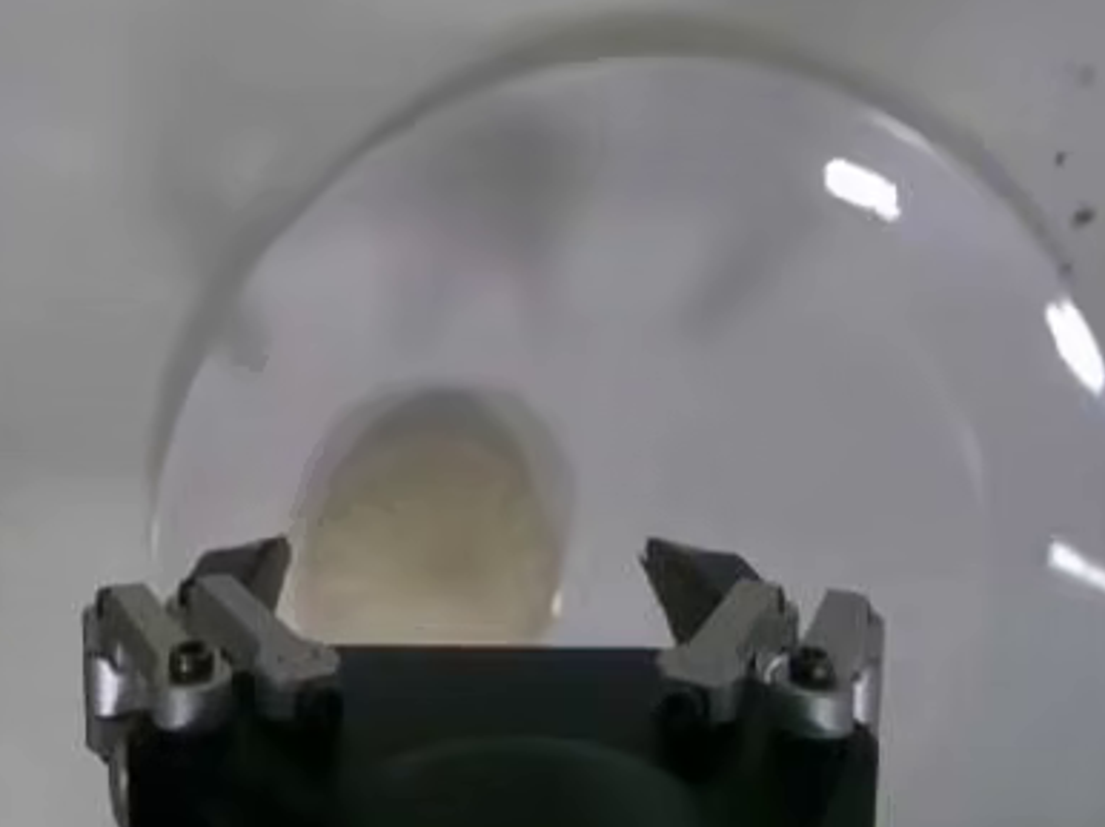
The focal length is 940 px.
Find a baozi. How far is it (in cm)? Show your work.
Location: (430, 519)
Edge pixels: (310, 522), (562, 522)
Apparent size = 562 - 310 = 252 px
Actual size ≈ 7.8 cm
Depth = focal length × actual size / apparent size = 940 × 7.8 / 252 = 29.1 cm
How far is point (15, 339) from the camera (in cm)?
28.1
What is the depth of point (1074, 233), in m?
0.299
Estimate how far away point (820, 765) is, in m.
0.141
